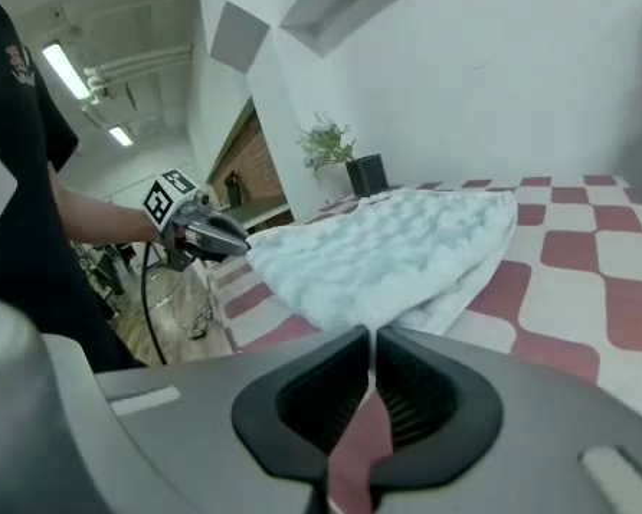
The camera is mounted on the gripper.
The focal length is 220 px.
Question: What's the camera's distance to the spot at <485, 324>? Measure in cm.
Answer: 14.2

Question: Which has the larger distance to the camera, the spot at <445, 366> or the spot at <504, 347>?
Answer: spot at <504, 347>

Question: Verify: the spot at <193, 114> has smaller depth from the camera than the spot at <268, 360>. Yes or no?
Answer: no

